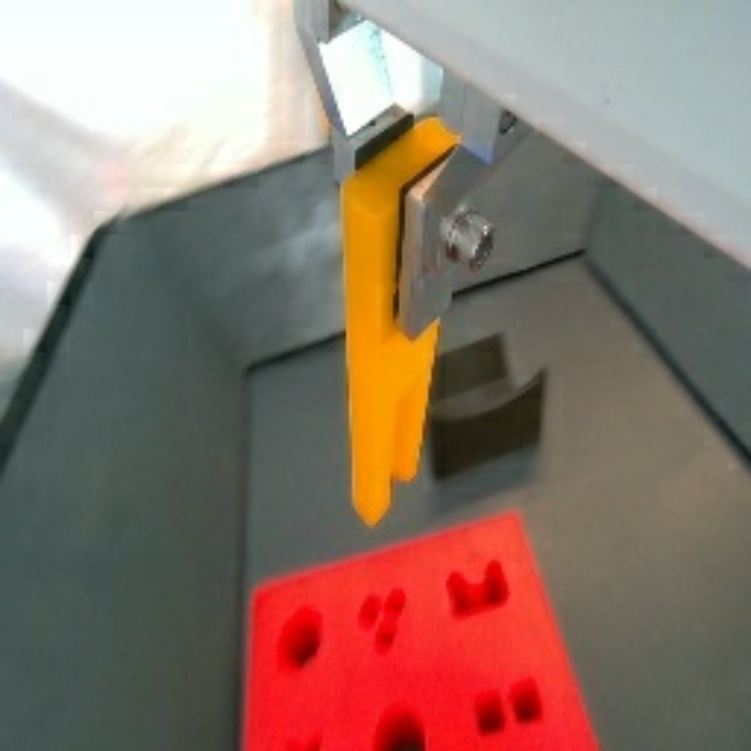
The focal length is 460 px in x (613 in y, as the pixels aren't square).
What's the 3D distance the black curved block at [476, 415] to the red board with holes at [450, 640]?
0.169 meters
